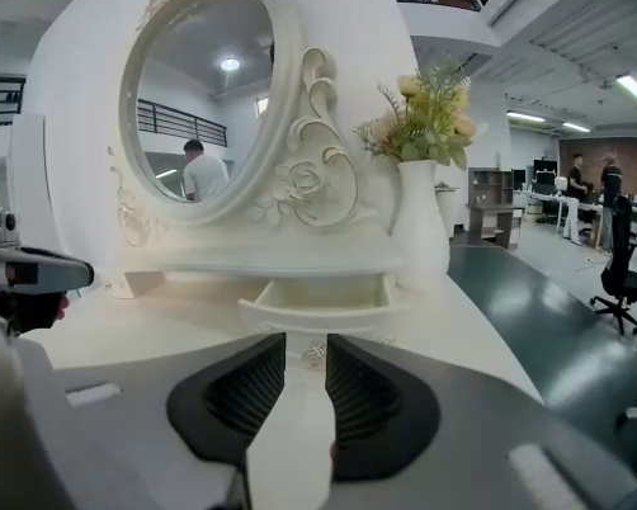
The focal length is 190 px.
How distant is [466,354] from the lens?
0.194 metres

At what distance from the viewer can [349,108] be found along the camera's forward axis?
0.294 metres

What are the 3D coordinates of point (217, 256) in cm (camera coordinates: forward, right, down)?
(34.0, -19.3, 0.5)

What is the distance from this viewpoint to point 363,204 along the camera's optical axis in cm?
35.3

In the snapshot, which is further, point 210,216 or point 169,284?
point 169,284

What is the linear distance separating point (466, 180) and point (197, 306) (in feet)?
13.070

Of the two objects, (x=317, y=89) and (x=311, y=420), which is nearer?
(x=311, y=420)

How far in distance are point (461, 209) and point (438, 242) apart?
12.017 feet

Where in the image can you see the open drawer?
[321, 294]

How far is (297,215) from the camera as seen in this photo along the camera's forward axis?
0.366m

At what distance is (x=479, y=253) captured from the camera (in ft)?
8.122

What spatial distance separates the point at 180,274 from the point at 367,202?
1.721ft

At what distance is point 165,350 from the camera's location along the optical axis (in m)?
0.238

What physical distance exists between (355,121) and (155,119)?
3008 millimetres

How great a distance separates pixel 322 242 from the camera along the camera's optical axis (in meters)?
0.343

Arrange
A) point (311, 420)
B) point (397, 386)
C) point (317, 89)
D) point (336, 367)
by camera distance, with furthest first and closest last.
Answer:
1. point (317, 89)
2. point (311, 420)
3. point (336, 367)
4. point (397, 386)

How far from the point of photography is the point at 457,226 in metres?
3.168

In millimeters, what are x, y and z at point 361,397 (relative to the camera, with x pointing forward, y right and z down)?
(74, 19, 63)
